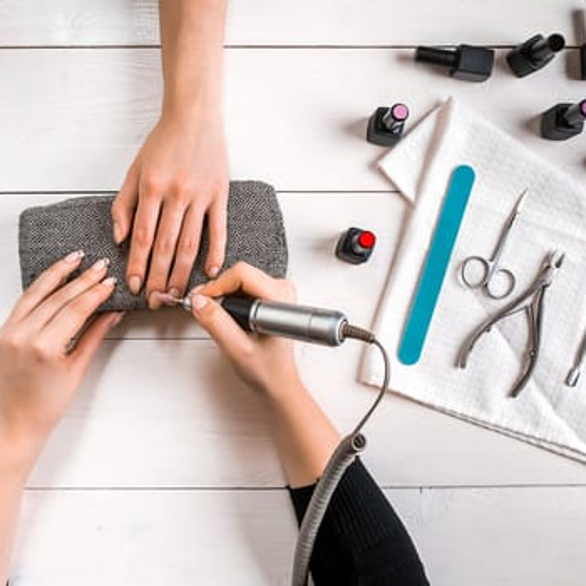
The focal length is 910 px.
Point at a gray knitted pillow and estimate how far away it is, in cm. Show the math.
Location: (99, 241)
Endpoints: (19, 245), (283, 231)
Apparent size = √((283 - 19)² + (245 - 231)²) = 264 px
Physical size ≈ 22.8 cm
Distance from the camera = focal length × physical size / apparent size = 910 × 22.8 / 264 = 78.6 cm
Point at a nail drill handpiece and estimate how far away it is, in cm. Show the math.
Location: (283, 318)
Endpoints: (173, 298), (344, 330)
Apparent size = √((344 - 173)² + (330 - 298)²) = 174 px
Physical size ≈ 12.8 cm
Distance from the camera = focal length × physical size / apparent size = 910 × 12.8 / 174 = 66.9 cm
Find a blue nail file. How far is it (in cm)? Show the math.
Location: (436, 265)
Endpoints: (406, 364), (466, 166)
Apparent size = √((466 - 406)² + (364 - 166)²) = 207 px
Physical size ≈ 18.7 cm
Distance from the camera = focal length × physical size / apparent size = 910 × 18.7 / 207 = 82.2 cm
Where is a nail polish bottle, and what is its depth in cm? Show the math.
Location: (459, 61)
Endpoints: (416, 54), (493, 67)
Apparent size = √((493 - 416)² + (67 - 54)²) = 78 px
Physical size ≈ 7.1 cm
Distance from the camera = focal length × physical size / apparent size = 910 × 7.1 / 78 = 82.8 cm
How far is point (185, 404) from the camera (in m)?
0.811
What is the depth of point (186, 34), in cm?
77.5
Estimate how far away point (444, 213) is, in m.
0.824
